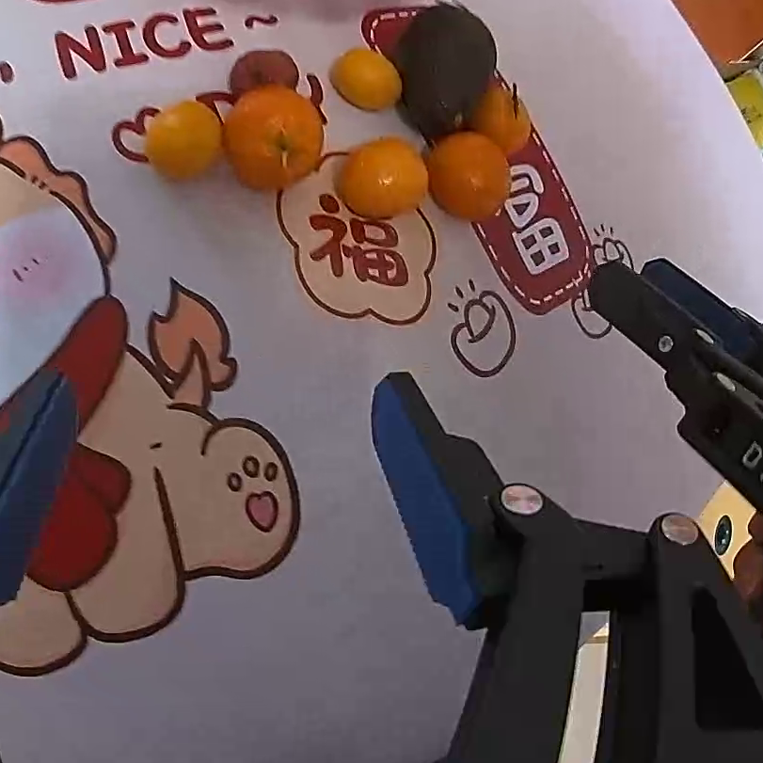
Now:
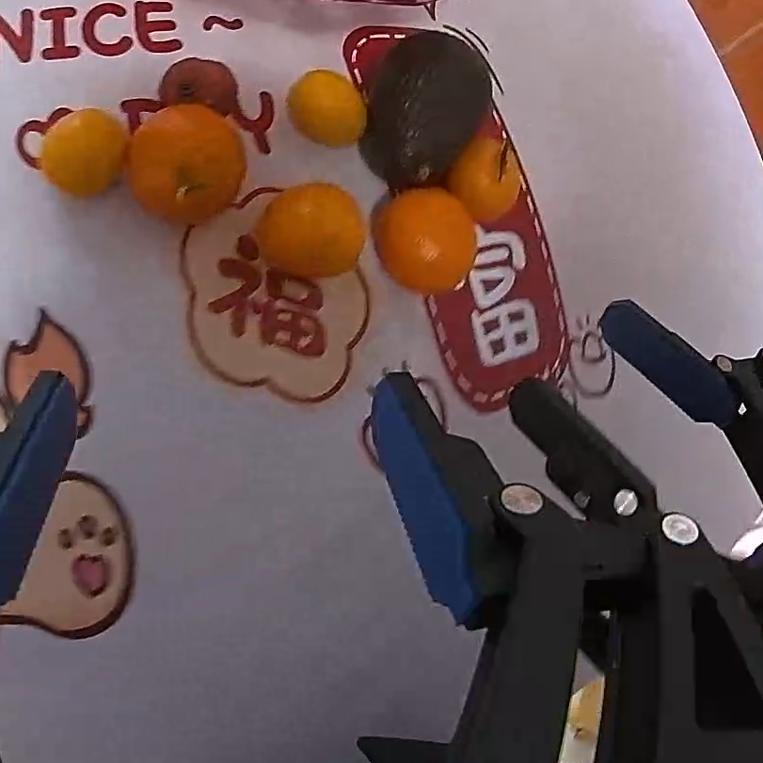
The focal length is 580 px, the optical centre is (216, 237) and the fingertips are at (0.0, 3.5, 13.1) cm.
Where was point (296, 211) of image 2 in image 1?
[369, 166]
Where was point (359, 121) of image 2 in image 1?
[397, 87]
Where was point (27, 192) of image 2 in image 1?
[135, 183]
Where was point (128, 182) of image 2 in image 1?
[228, 161]
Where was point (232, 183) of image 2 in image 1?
[316, 149]
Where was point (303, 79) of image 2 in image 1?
[342, 58]
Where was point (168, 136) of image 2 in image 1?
[257, 117]
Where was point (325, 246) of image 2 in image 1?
[395, 191]
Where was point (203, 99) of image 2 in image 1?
[276, 83]
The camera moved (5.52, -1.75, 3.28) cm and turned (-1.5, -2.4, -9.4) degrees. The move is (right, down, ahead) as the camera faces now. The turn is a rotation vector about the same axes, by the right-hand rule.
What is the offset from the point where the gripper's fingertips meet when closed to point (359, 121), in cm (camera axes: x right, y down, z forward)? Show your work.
Match in image 1: (397, 87)
Lens distortion: too large to triangulate
Depth by eye ~ 24.6 cm
Right of the camera ~ 6.3 cm
Down from the camera ~ -5.1 cm
Offset = (right, down, depth) - fingertips = (6.3, -5.1, 24.6) - (0.0, 3.5, 13.1) = (6.3, -8.6, 11.5) cm
Between the fingers? no
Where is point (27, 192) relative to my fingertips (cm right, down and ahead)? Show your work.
Match in image 1: (135, 183)
Lens distortion: small
With the camera's turn undone = (135, 183) rotated by (1.5, 2.4, 9.4) degrees = (170, 157)
Shift in x = 170 - 27 = 143 px
Pixels from centre = 170 - 216 = -46 px
Depth = (focal length * move right - pixels from centre * move ahead) / shift = (580 * 5.52 - (-46) * 3.28) / 143 = (3201.6 - (-150.88)) / 143 = 3352.48 / 143 = 23.4 cm
Right of the camera ~ -7.9 cm
Down from the camera ~ -1.9 cm
Offset = (right, down, depth) - fingertips = (-7.9, -1.9, 23.4) - (0.0, 3.5, 13.1) = (-7.9, -5.4, 10.3) cm
Between the fingers? no
